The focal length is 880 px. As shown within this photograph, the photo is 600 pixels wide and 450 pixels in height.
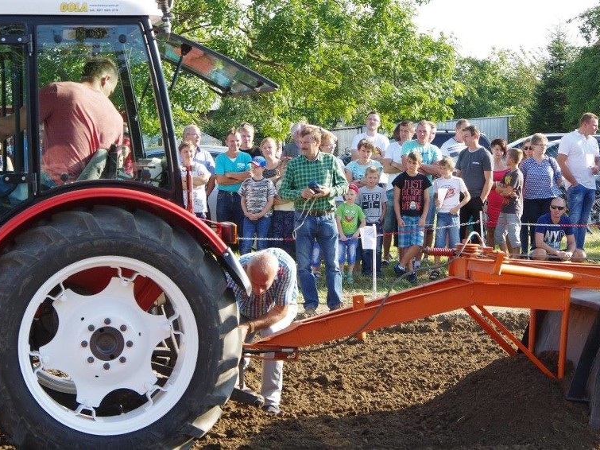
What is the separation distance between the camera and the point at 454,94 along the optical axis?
69.3ft

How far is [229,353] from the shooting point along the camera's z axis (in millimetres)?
4259

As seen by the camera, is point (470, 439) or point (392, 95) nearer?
point (470, 439)

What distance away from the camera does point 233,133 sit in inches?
416

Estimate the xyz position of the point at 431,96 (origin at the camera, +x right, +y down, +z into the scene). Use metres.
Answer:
(2.98, -2.90, 19.97)

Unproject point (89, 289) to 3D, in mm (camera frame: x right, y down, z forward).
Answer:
(-1037, 319, 4334)

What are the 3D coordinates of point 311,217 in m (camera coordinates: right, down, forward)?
(0.12, -0.08, 8.79)

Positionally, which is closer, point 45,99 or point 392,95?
point 45,99

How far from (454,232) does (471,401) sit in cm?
541

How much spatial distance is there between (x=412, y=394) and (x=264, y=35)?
10.7 m

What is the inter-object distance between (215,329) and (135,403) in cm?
82

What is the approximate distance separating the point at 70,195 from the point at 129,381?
950 millimetres

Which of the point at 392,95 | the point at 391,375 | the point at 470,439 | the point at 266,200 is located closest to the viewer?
the point at 470,439

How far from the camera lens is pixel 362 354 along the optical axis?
7.07 metres

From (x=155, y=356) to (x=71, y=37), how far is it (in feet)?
5.85

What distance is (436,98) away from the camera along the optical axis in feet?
65.8

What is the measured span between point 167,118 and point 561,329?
2.55 metres

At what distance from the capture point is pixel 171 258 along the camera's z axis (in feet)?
13.5

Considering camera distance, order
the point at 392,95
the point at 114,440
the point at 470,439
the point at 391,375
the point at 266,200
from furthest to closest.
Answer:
the point at 392,95
the point at 266,200
the point at 391,375
the point at 470,439
the point at 114,440

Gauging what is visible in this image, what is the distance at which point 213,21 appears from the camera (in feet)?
47.6

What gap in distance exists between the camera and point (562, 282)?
500cm

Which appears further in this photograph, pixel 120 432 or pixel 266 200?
pixel 266 200

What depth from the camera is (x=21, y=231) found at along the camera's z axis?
4121 mm
